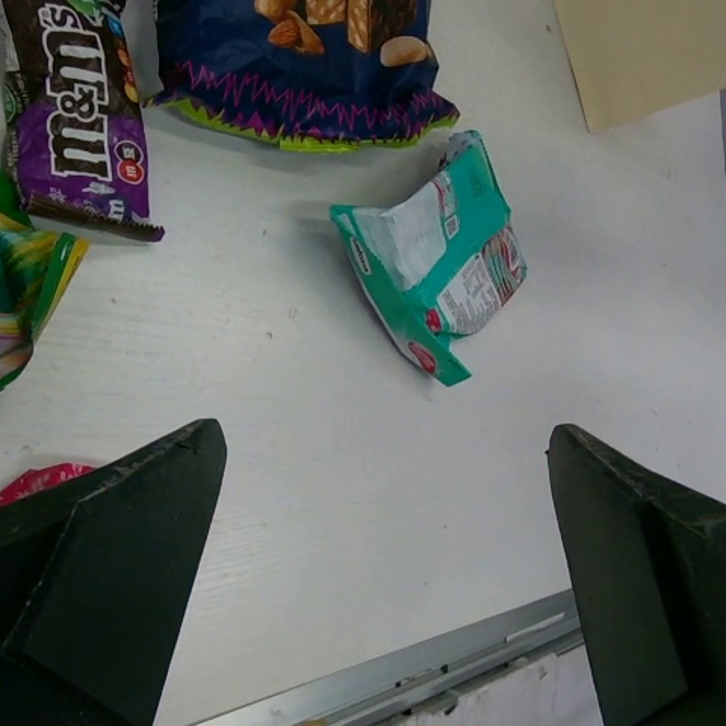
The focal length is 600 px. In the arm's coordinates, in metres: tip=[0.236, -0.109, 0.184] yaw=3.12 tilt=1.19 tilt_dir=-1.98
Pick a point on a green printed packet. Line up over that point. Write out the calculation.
Green printed packet: pixel (437, 260)
Where the gripper would land: (145, 443)
Gap right in the picture ≈ 0.157 m
Gap up in the picture ≈ 0.114 m
Picture right, in the arm's axes = (cos(yaw), sin(yaw)) = (cos(3.12), sin(3.12)) = (-1.000, 0.022)
Picture up, in the arm's axes = (-sin(yaw), cos(yaw)) = (-0.022, -1.000)
Move = gap right * picture right + gap up * picture up = 0.157 * (-1.000, 0.022) + 0.114 * (-0.022, -1.000) = (-0.160, -0.111) m
New position = tip + move = (0.236, -0.109) + (-0.160, -0.111) = (0.076, -0.220) m
Distance to move = sqrt((-0.160)^2 + (-0.111)^2) = 0.195 m
Already lined up (within 0.02 m)? 0.195 >= 0.02, so no
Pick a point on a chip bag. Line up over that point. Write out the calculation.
Chip bag: pixel (292, 74)
Where the gripper would land: (145, 443)
Gap right in the picture ≈ 0.040 m
Gap up in the picture ≈ 0.179 m
Picture right, in the arm's axes = (cos(yaw), sin(yaw)) = (cos(3.12), sin(3.12)) = (-1.000, 0.022)
Picture up, in the arm's axes = (-sin(yaw), cos(yaw)) = (-0.022, -1.000)
Move = gap right * picture right + gap up * picture up = 0.040 * (-1.000, 0.022) + 0.179 * (-0.022, -1.000) = (-0.044, -0.178) m
New position = tip + move = (0.236, -0.109) + (-0.044, -0.178) = (0.192, -0.287) m
Distance to move = sqrt((-0.044)^2 + (-0.178)^2) = 0.183 m
Already lined up (within 0.02 m)? 0.183 >= 0.02, so no
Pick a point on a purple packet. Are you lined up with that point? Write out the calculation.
Purple packet: pixel (77, 142)
Where the gripper would land: (145, 443)
Gap right in the picture ≈ -0.044 m
Gap up in the picture ≈ 0.124 m
Picture right, in the arm's axes = (cos(yaw), sin(yaw)) = (cos(3.12), sin(3.12)) = (-1.000, 0.022)
Picture up, in the arm's axes = (-sin(yaw), cos(yaw)) = (-0.022, -1.000)
Move = gap right * picture right + gap up * picture up = -0.044 * (-1.000, 0.022) + 0.124 * (-0.022, -1.000) = (0.041, -0.125) m
New position = tip + move = (0.236, -0.109) + (0.041, -0.125) = (0.277, -0.234) m
Distance to move = sqrt(0.041^2 + (-0.125)^2) = 0.132 m
Lined up (within 0.02 m)? 0.132 >= 0.02, so no
